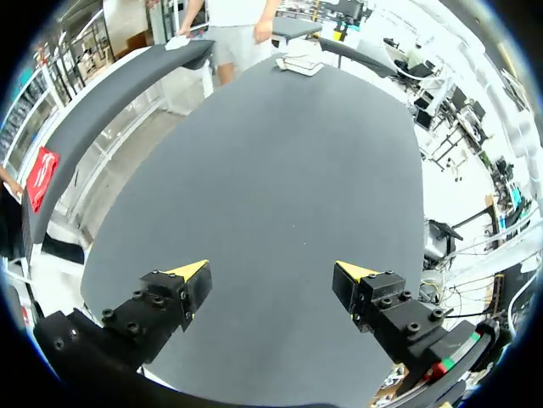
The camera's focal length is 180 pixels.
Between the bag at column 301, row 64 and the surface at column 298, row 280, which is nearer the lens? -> The surface at column 298, row 280.
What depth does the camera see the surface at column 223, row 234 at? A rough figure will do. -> Roughly 300 mm.
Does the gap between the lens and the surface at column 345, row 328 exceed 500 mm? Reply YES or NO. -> NO.
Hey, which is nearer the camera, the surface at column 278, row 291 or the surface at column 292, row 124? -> The surface at column 278, row 291.
